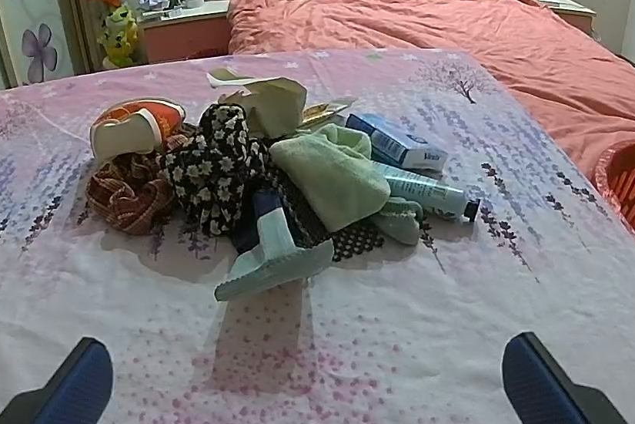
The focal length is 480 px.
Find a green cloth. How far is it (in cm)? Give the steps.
Position in the image: (332, 164)
Edge pixels: (312, 132), (353, 222)
Size in pixels = √((353 − 312)² + (222 − 132)²) = 99 px
Actual size ≈ 6.5 cm
Distance from the camera = focal length × actual size ÷ size in pixels = 480 × 6.5 ÷ 99 = 31.5 cm
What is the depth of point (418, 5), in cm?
184.7
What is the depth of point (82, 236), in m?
0.316
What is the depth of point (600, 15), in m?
2.482
